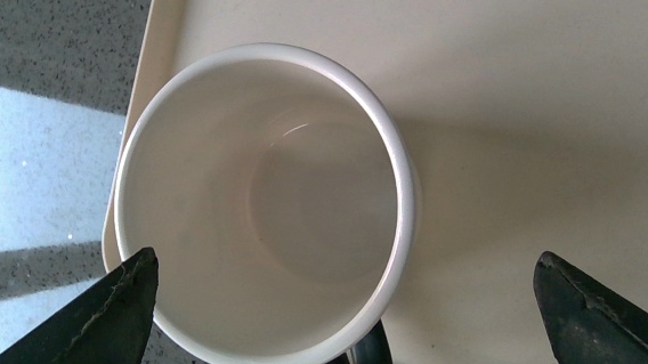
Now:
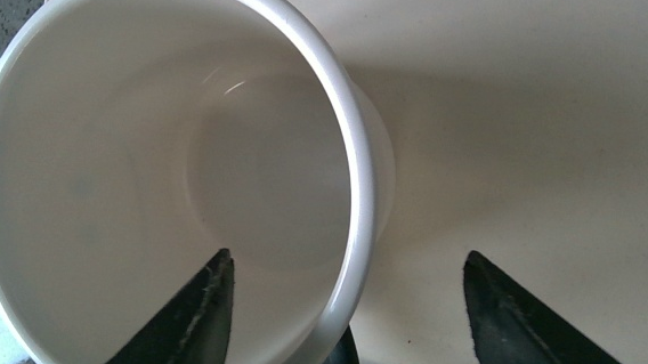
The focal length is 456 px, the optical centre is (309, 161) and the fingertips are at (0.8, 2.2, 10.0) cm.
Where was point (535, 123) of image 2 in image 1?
[537, 165]
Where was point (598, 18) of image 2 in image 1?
[584, 85]
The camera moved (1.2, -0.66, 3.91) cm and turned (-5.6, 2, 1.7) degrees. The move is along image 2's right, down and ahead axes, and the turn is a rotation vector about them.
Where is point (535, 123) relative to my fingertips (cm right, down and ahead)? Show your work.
Match in image 1: (537, 165)
Lens distortion: small
With the camera's turn undone = (537, 165) rotated by (5.6, -2, -1.7) degrees = (518, 114)
Parallax in x = 518 - 535 = -17 px
Pixels from centre = 518 - 309 = 209 px
Depth = (focal length · move right - pixels from centre · move ahead) / parallax = (456 · 1.2 - 209 · 3.91) / (-17) = (547.2 - 817.19) / (-17) = -269.99 / (-17) = 15.9 cm
Right of the camera = (x - centre x) · depth / focal length = (535 - 309) · 15.9 / 456 = 7.9 cm
Down from the camera = (y - centre y) · depth / focal length = (123 - 161) · 15.9 / 456 = -1.3 cm
Offset = (right, down, depth) - fingertips = (7.9, -1.3, 15.9) - (0.8, 2.2, 10.0) = (7.1, -3.5, 5.9) cm
Would closing now pinch that exact spot? no
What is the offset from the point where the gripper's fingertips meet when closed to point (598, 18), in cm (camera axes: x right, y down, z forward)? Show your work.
Match in image 1: (584, 85)
Lens distortion: small
With the camera's turn undone = (584, 85) rotated by (5.6, -2, -1.7) degrees = (565, 32)
Parallax in x = 565 - 598 = -33 px
Pixels from centre = 565 - 309 = 256 px
Depth = (focal length · move right - pixels from centre · move ahead) / parallax = (456 · 1.2 - 256 · 3.91) / (-33) = (547.2 - 1000.96) / (-33) = -453.76 / (-33) = 13.8 cm
Right of the camera ≈ 8.9 cm
Down from the camera ≈ -4.4 cm
Offset = (right, down, depth) - fingertips = (8.9, -4.4, 13.8) - (0.8, 2.2, 10.0) = (8.1, -6.6, 3.8) cm
Would closing now pinch that exact spot? no
